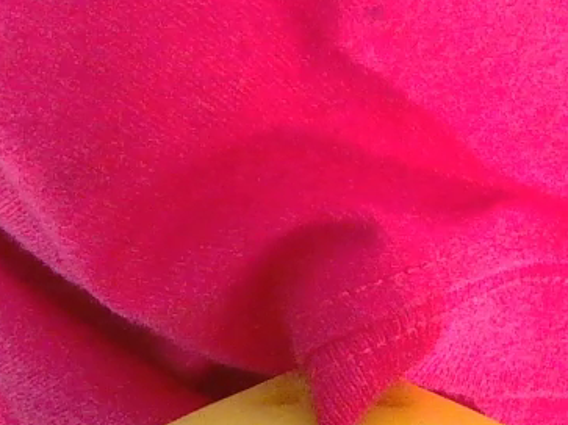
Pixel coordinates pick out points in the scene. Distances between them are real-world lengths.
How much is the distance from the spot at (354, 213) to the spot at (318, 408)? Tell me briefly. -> Somewhere around 0.024 m.
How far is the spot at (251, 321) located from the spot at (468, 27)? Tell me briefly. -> Best guess: 0.050 m.
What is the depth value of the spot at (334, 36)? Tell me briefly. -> 0.081 m, roughly.
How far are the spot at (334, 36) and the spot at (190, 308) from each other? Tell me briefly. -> Around 0.043 m, point to point.
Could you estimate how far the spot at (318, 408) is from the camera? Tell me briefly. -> 0.074 m from the camera.
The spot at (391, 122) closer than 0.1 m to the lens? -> Yes.
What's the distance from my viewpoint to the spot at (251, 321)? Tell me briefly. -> Maybe 0.088 m.
